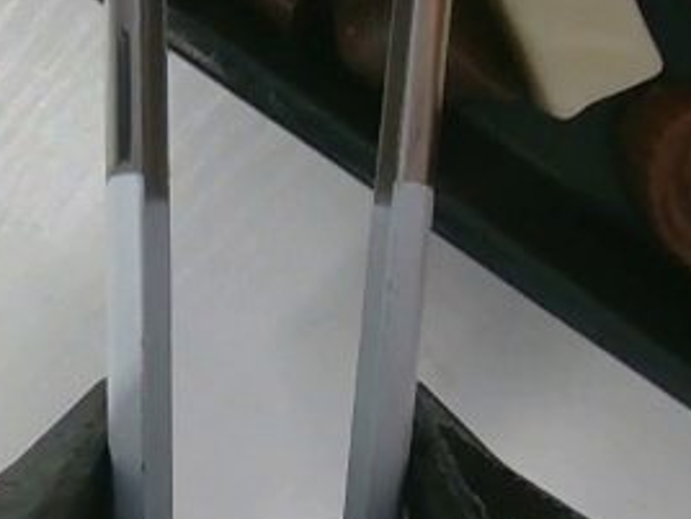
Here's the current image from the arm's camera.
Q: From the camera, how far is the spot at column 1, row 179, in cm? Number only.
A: 19.7
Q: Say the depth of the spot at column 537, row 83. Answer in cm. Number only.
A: 18.0
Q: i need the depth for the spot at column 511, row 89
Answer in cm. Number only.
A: 17.8
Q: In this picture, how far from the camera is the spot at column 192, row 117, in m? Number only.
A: 0.194
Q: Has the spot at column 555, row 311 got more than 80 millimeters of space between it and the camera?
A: Yes.
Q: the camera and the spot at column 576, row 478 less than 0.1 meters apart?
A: No.
